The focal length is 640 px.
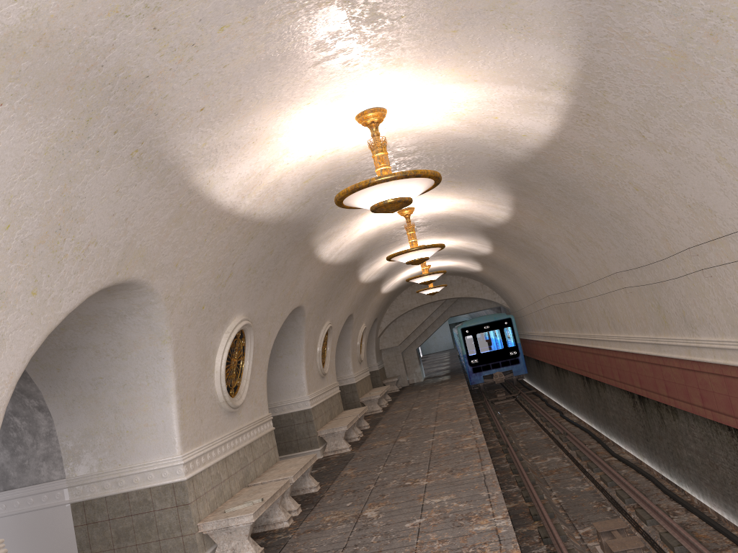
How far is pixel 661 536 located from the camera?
739 centimetres

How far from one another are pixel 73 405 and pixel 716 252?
255 inches

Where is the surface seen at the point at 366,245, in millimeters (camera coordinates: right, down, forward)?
(-49, -595, 12424)

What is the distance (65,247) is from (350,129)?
297 cm

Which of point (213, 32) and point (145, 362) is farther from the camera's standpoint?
point (145, 362)

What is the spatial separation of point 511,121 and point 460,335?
59.9 ft

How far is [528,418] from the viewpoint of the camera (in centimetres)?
1874

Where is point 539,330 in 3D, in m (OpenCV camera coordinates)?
(5.10, 1.63, 19.12)

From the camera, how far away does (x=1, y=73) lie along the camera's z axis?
3002mm

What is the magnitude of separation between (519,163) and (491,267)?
11151 mm

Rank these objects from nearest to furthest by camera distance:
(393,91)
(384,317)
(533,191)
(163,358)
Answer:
1. (393,91)
2. (163,358)
3. (533,191)
4. (384,317)

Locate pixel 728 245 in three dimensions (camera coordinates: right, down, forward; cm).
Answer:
(305, -26, 543)

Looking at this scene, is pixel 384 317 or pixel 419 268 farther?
pixel 384 317

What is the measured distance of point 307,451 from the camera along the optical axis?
40.8 feet

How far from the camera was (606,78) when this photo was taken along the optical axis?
465cm

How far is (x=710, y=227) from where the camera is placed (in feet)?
18.1

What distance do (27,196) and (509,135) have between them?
461 cm

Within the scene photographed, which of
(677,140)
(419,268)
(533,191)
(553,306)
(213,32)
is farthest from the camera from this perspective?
(419,268)

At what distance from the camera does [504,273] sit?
18.1 metres

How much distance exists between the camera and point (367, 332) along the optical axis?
70.7 ft

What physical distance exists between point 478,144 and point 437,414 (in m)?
9.34

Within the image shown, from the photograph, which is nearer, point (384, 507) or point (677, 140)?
point (677, 140)

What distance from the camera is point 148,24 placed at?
3415 mm
